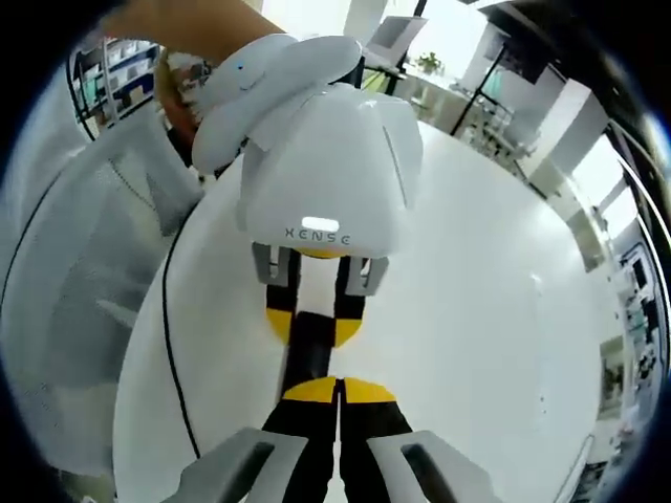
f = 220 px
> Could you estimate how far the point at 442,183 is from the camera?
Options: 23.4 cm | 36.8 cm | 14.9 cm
36.8 cm
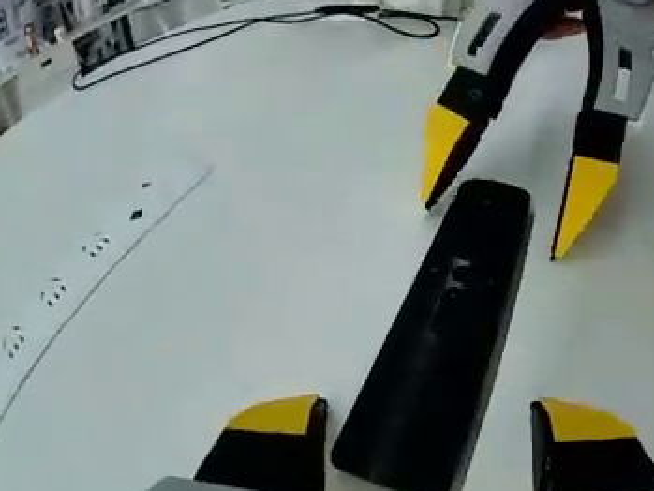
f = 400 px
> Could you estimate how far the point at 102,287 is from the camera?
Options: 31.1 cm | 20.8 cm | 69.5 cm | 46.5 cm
20.8 cm
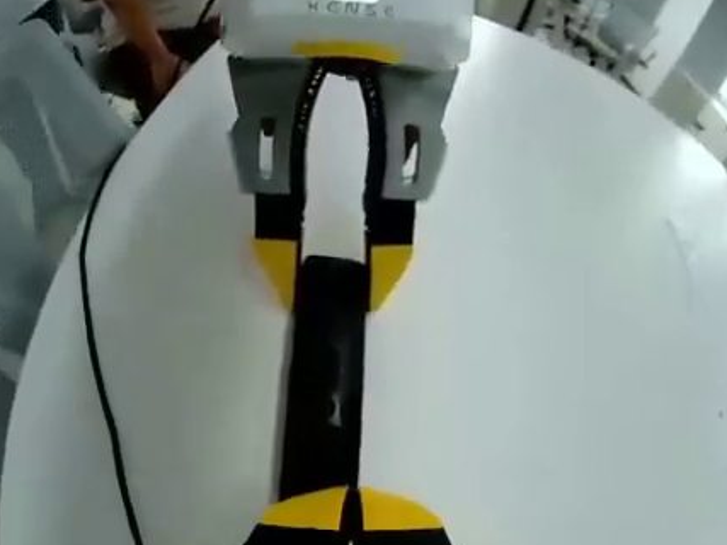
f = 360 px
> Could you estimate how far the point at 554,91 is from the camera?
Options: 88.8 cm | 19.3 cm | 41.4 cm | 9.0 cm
41.4 cm
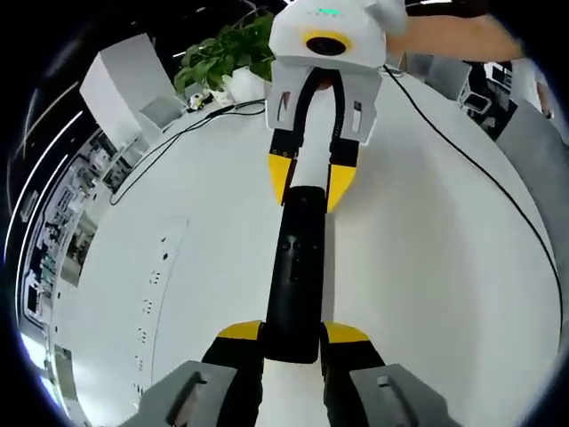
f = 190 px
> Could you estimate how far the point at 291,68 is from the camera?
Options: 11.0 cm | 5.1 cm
11.0 cm
